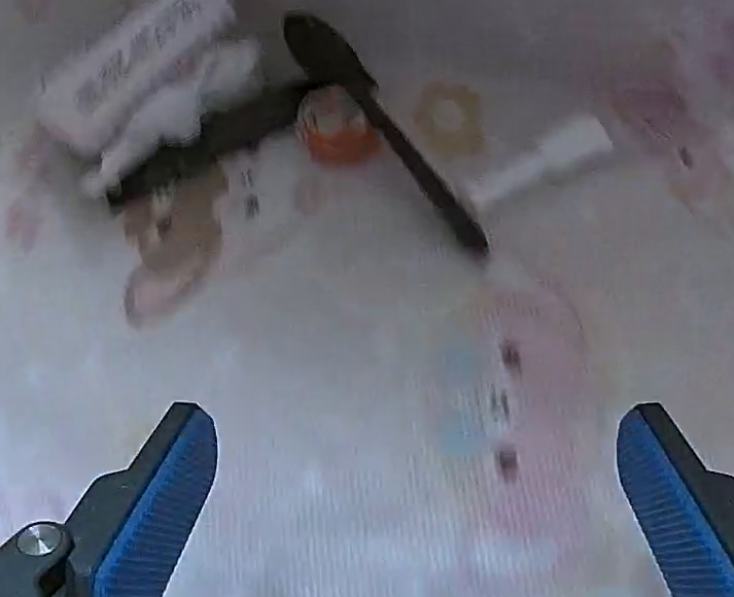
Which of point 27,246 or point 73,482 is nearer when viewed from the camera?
point 73,482

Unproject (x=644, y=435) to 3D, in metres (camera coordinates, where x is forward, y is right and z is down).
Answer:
(0.099, 0.047, 0.024)

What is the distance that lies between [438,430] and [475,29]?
13.3 centimetres

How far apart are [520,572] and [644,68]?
161 millimetres

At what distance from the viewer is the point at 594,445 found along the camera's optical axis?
0.473 ft

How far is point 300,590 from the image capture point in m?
0.134

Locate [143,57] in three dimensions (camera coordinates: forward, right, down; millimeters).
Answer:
(186, -74, -77)

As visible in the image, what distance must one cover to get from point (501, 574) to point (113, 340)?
12.2 cm

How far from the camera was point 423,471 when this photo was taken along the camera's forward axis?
0.480 feet

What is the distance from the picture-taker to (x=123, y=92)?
0.186 meters

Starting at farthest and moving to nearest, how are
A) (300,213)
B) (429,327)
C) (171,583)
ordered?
1. (300,213)
2. (429,327)
3. (171,583)

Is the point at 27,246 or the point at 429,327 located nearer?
the point at 429,327

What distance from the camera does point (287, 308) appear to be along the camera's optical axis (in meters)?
0.173

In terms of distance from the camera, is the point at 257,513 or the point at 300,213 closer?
the point at 257,513

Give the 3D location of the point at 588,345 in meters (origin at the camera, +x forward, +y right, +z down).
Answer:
(0.158, 0.057, 0.013)

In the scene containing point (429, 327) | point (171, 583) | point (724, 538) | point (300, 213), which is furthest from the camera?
point (300, 213)

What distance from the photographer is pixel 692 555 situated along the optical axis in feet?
0.245

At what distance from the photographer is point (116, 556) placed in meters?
0.074

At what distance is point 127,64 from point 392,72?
9.3cm

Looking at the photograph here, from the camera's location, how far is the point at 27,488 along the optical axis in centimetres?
15.2

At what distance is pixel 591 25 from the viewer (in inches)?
7.14

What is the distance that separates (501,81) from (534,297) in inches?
3.38

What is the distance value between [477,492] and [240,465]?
58 millimetres
